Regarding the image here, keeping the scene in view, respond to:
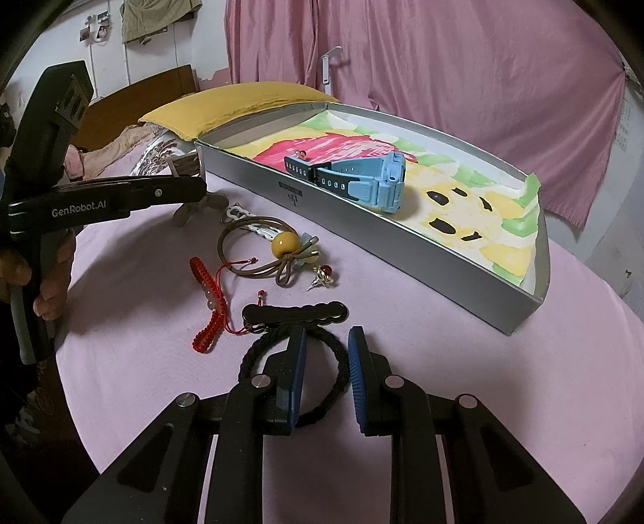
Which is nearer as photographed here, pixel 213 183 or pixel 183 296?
pixel 183 296

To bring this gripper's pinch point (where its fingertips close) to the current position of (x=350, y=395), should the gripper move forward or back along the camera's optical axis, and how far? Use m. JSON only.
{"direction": "back", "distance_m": 0.019}

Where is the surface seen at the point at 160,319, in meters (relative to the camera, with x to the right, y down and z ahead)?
(-0.105, 0.030, 0.132)

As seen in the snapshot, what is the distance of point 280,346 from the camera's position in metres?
0.127

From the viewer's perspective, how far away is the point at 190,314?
13.6 cm

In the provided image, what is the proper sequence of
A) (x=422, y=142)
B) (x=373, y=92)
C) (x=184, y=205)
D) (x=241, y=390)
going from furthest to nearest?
(x=373, y=92), (x=422, y=142), (x=184, y=205), (x=241, y=390)

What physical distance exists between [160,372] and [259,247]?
0.352ft

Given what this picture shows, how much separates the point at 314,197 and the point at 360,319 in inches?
3.36

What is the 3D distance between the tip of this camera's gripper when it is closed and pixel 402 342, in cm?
4.2

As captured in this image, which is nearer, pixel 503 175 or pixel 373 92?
pixel 503 175

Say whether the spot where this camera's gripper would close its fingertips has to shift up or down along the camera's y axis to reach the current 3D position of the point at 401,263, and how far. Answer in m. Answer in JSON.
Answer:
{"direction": "up", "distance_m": 0.042}

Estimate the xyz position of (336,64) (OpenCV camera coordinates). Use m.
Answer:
(0.071, -1.190, 1.050)

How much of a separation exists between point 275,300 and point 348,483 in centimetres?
10.9

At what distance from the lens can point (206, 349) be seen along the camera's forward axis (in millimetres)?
121

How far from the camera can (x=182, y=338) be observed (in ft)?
0.410

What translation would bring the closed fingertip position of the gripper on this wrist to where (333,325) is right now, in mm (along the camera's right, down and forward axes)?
(4, -7, 6)

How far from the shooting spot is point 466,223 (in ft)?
0.630

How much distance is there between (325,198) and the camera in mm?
155

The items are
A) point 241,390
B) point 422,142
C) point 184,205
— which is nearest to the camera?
point 241,390

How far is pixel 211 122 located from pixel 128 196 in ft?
1.649

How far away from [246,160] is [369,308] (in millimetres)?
152

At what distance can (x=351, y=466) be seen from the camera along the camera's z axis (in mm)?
87

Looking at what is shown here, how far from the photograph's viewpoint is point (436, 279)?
0.458ft

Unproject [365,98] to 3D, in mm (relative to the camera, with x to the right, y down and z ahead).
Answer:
(235, -970, 1131)

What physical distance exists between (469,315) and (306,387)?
108 mm

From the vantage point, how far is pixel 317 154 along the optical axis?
0.873 ft

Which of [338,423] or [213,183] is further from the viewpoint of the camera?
[213,183]
